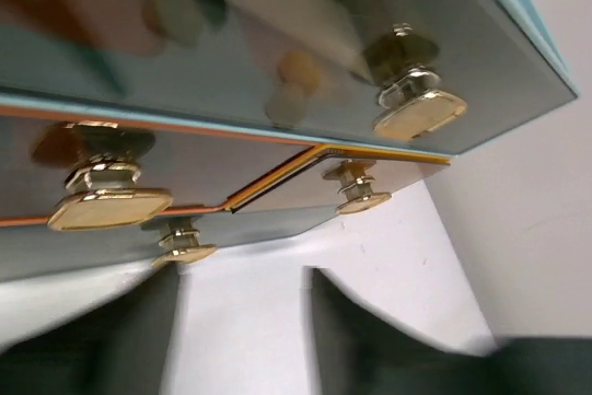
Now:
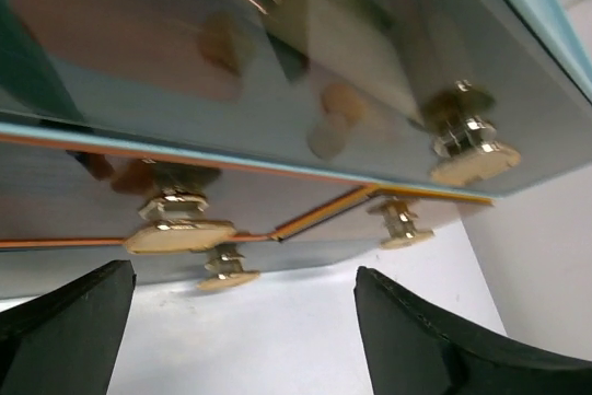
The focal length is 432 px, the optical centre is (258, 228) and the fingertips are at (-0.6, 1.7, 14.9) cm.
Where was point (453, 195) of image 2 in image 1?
[407, 154]
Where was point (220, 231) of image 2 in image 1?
[155, 200]
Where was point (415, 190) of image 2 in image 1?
[364, 149]
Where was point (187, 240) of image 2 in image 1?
[122, 213]
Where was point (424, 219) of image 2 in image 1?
[380, 181]
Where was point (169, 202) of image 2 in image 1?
[95, 172]
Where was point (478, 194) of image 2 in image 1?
[434, 152]
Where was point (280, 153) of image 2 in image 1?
[222, 113]
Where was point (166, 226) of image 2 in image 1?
[93, 197]
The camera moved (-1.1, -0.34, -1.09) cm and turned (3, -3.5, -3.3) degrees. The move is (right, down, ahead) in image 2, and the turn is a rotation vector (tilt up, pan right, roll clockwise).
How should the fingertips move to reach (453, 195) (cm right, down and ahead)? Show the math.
In image 1: (407, 154)
Lens distortion: small, but there's too little parallax to triangulate reliably
Depth by eye: about 24.6 cm
Right of the camera = (x - centre x) * depth / focal length = (453 - 258) * 24.6 / 432 = 11.1 cm
Down from the camera = (y - centre y) * depth / focal length = (195 - 228) * 24.6 / 432 = -1.9 cm
From the fingertips = (right, down, depth) - fingertips = (11.1, -1.9, 24.6) - (-0.6, 1.7, 14.9) = (11.7, -3.6, 9.7) cm
Is that point where the fingertips would close? no
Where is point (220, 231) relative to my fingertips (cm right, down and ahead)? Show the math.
In image 1: (155, 200)
Lens distortion: small
Corrected for the turn = (155, 200) rotated by (-3, 3.5, 3.3) degrees = (184, 218)
Shift in x = 184 - 220 = -36 px
Pixels from centre = 184 - 258 = -74 px
Depth = (focal length * move right - pixels from centre * move ahead) / shift = (432 * (-1.1) - (-74) * (-1.09)) / (-36) = (-475.2 - 80.66) / (-36) = -555.86 / (-36) = 15.4 cm
Right of the camera = (x - centre x) * depth / focal length = (220 - 258) * 15.4 / 432 = -1.4 cm
Down from the camera = (y - centre y) * depth / focal length = (231 - 228) * 15.4 / 432 = 0.1 cm
From the fingertips = (right, down, depth) - fingertips = (-1.4, 0.1, 15.4) - (-0.6, 1.7, 14.9) = (-0.8, -1.6, 0.5) cm
Is that point where the fingertips would close? maybe
